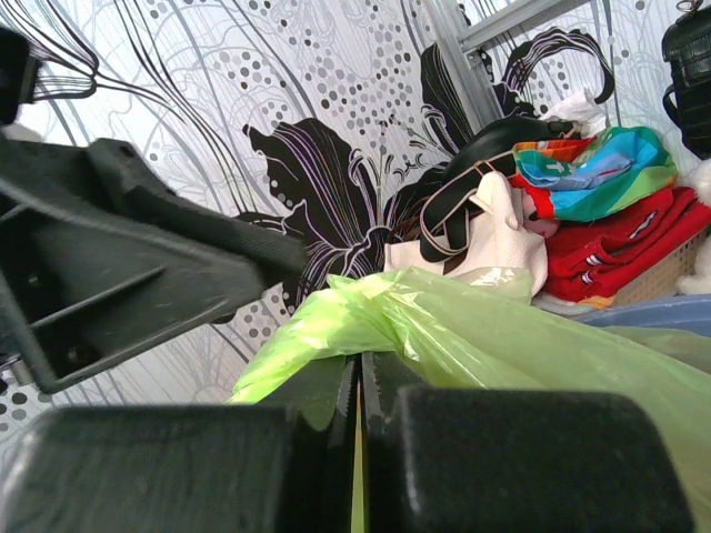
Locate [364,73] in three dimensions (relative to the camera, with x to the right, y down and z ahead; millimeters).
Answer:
(13, -332, 717)

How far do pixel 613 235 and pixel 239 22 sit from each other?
1.939 feet

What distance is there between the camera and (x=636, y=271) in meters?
0.469

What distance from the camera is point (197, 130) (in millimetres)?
608

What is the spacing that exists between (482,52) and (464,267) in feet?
1.321

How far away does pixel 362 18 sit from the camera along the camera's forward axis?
0.703 metres

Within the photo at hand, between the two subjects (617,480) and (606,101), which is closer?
(617,480)

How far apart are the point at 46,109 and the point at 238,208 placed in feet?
0.855

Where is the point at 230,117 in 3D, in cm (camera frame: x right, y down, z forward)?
(-18.5, -22.7, 62.6)

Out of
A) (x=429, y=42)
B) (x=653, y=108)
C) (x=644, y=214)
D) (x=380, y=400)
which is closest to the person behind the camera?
(x=380, y=400)

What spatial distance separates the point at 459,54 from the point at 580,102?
0.782 feet

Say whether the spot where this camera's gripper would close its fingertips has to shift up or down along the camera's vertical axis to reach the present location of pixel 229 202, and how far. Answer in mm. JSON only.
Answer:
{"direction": "up", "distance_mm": 122}

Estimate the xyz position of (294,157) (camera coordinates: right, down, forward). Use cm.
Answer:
(-9.8, -18.2, 67.9)

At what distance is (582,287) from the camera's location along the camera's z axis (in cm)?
50.8

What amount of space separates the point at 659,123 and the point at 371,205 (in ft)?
1.433

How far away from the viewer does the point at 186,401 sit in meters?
0.645

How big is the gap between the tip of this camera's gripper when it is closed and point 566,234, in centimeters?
53.8

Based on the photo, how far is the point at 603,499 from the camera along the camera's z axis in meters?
0.030

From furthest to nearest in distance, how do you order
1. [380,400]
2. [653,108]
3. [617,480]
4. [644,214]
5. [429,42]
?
[429,42]
[653,108]
[644,214]
[380,400]
[617,480]

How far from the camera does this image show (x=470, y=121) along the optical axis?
831 mm

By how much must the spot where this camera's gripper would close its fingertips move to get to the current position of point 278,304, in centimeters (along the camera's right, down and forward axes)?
(-12.7, 3.3, 54.6)

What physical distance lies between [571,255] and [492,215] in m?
0.125

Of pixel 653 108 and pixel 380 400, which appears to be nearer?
pixel 380 400

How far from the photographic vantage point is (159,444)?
0.033 m

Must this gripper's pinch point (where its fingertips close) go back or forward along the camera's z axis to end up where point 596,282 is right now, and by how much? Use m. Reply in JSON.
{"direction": "forward", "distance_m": 0.336}

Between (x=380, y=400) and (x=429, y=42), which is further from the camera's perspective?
(x=429, y=42)

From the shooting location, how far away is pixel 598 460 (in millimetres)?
31
